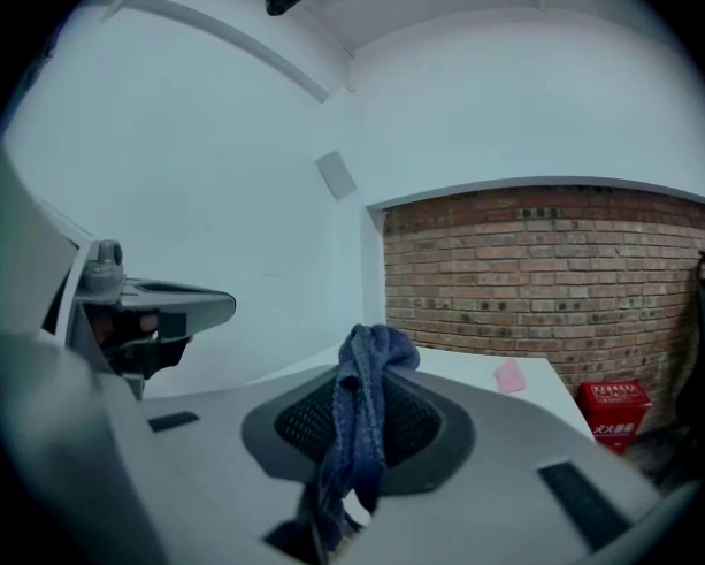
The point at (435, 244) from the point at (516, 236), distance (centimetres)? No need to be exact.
38
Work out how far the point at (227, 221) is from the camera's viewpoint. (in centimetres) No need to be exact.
48
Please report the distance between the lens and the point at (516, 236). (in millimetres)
568
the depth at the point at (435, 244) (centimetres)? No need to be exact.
80
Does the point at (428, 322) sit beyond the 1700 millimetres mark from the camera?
no
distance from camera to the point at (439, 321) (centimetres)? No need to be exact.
79
